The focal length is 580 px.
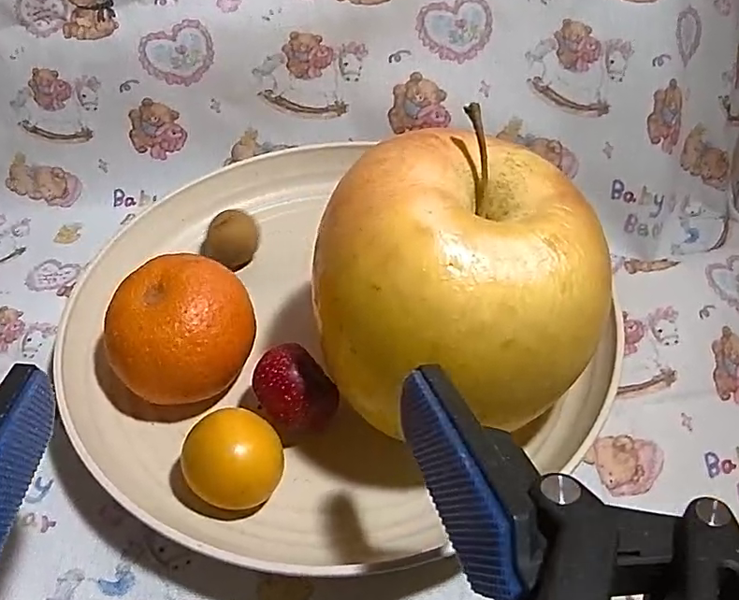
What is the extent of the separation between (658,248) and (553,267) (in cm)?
17.3

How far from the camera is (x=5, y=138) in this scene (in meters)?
0.259

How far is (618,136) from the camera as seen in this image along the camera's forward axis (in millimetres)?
253

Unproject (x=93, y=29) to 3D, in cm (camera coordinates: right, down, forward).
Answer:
(-12.7, -12.8, 22.6)

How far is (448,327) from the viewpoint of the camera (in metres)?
0.130

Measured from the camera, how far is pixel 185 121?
0.266m

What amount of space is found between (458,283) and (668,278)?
0.150 m

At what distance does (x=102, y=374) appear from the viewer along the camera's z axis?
0.616ft

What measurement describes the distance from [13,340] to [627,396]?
24.6 centimetres

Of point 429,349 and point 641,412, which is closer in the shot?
point 429,349

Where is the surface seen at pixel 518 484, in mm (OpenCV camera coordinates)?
(24, 29, 85)

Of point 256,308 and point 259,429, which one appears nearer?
point 259,429

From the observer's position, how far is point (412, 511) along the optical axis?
0.160 metres

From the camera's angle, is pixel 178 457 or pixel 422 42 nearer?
pixel 178 457

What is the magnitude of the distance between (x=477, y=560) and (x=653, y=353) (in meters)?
0.158

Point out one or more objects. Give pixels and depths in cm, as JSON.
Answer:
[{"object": "small brown fruit", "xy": [231, 238], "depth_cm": 22.8}, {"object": "bear-print cloth", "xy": [323, 2], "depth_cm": 23.2}]

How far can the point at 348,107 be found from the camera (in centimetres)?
26.8

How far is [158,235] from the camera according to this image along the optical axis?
235 mm
